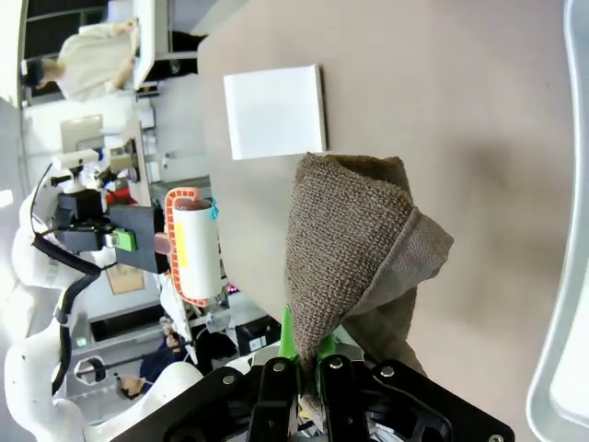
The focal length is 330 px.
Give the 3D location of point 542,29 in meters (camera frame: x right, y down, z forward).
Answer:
(0.177, -0.143, 0.161)

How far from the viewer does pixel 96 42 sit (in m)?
1.454

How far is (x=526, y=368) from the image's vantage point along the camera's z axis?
22.9 centimetres

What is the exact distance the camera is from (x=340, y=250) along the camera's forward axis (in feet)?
0.355

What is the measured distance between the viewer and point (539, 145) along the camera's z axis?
0.194 meters

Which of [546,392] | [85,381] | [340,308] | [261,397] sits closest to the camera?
[261,397]

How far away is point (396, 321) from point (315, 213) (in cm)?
6.3

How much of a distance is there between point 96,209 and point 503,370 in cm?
55.3

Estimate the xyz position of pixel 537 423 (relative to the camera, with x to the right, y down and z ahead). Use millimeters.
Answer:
(199, 160, 189)

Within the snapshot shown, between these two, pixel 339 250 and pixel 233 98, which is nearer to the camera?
pixel 339 250

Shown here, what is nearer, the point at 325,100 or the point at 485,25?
the point at 485,25

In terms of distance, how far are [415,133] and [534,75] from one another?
12.8 cm

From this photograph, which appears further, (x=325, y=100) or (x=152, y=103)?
(x=152, y=103)

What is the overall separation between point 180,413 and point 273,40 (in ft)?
1.604

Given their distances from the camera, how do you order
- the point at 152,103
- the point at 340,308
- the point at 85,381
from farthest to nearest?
the point at 152,103 > the point at 85,381 > the point at 340,308

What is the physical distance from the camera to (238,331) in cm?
220.8

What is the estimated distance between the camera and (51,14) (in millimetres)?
3511

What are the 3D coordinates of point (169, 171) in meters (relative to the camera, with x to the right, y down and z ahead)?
(-1.060, -0.480, 2.695)

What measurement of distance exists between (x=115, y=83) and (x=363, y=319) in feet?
6.587

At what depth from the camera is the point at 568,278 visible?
0.170m

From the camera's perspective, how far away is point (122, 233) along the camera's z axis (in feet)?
1.288

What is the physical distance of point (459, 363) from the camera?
0.296 metres

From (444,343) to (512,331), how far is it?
0.082 meters
